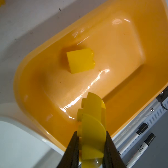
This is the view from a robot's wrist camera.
fingertip offset to the yellow lego seen at <91, 119> - Right by 1 millimetre, up by 35 millimetres, back by 11 millimetres
